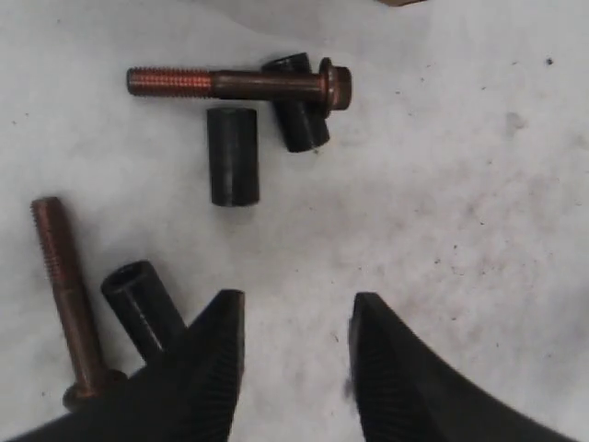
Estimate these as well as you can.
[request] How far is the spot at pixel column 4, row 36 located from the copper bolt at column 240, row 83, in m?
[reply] Around 0.070 metres
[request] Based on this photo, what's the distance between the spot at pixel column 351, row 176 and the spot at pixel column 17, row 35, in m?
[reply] Around 0.131 metres
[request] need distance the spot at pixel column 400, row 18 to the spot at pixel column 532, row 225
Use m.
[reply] Around 0.147 metres
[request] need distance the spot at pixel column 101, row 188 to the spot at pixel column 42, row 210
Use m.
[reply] Around 0.020 metres
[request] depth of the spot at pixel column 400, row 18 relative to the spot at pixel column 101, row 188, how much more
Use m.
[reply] Around 0.046 metres
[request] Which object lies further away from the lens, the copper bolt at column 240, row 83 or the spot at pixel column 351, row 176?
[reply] The spot at pixel column 351, row 176
